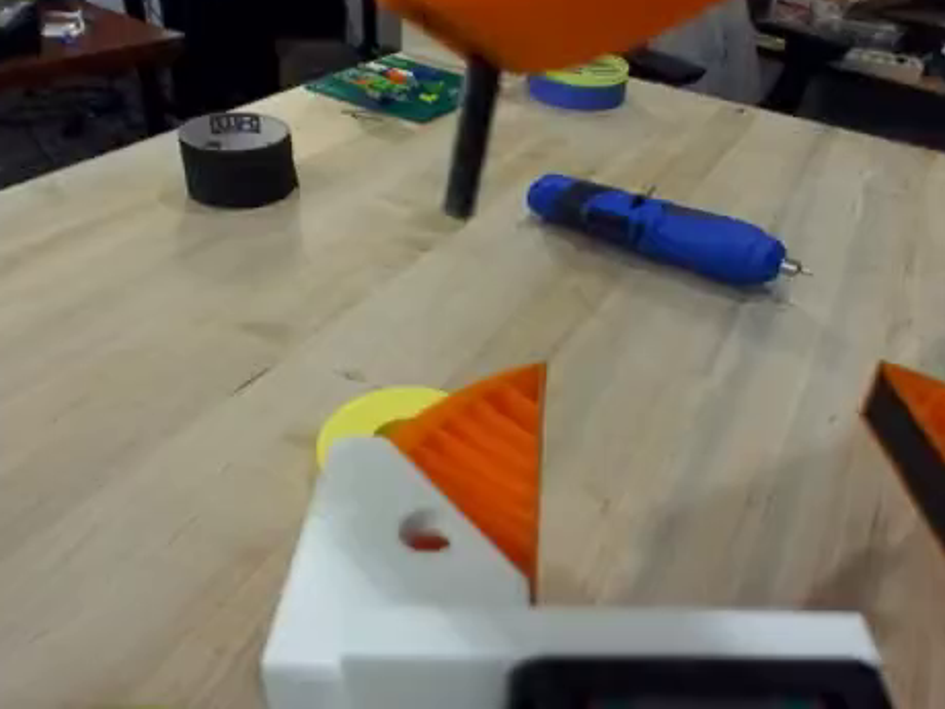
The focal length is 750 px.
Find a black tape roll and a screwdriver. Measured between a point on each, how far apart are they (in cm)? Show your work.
Black tape roll: at (239, 159), depth ≈ 56.3 cm
Screwdriver: at (658, 231), depth ≈ 55.9 cm
Gap across the image ≈ 32.0 cm
Depth gap = 56.3 − 55.9 = 0.4 cm
Total distance = √(gap across the image² + depth gap²) = √(32.0² + 0.4²) = 32.0 cm
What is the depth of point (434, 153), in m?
0.710
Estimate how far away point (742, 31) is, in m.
1.580
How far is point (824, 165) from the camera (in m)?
0.792
